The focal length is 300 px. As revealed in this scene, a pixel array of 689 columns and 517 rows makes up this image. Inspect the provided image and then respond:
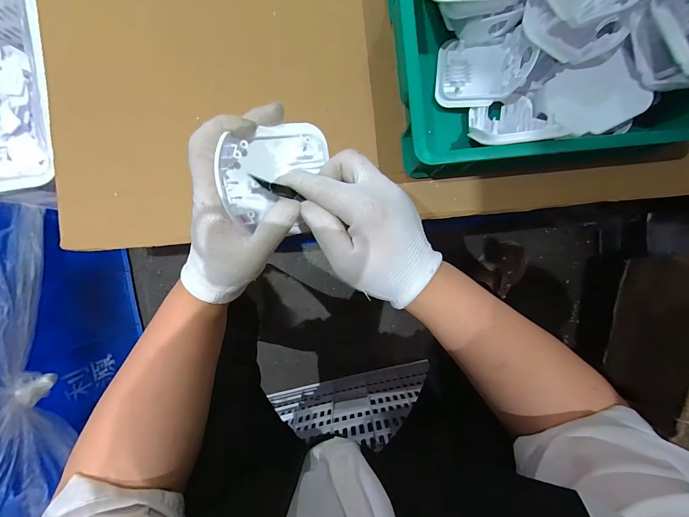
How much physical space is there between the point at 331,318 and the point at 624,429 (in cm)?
60.2

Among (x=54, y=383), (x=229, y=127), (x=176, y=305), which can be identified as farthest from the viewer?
(x=54, y=383)

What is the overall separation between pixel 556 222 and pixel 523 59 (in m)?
0.51

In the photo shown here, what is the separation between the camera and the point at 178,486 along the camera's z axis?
0.897ft

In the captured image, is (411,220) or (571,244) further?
(571,244)

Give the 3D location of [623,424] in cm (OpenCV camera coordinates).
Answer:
(21.1, 12.5, 22.7)

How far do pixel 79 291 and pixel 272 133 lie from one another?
0.57 m

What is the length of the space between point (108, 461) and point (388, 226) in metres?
0.28

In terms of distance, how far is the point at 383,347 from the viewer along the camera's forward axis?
0.80 meters

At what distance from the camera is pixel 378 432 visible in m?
0.55

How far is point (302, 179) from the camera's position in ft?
0.73

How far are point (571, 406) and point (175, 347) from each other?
32.5 centimetres

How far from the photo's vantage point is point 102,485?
23.3 cm

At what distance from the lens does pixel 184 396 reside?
0.860ft

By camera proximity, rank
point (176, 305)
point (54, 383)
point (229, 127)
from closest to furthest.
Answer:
point (229, 127)
point (176, 305)
point (54, 383)

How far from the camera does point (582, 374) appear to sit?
0.25 meters

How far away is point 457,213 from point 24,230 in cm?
70.0

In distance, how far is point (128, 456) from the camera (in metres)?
0.24

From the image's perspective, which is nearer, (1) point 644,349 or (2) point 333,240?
(2) point 333,240

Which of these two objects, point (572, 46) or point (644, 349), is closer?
point (572, 46)

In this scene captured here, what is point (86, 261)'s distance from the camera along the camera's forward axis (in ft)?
1.96

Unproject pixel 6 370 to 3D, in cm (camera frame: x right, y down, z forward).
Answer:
(-48.9, 16.2, 43.5)

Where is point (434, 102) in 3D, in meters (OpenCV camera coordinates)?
(0.112, -0.192, 0.371)
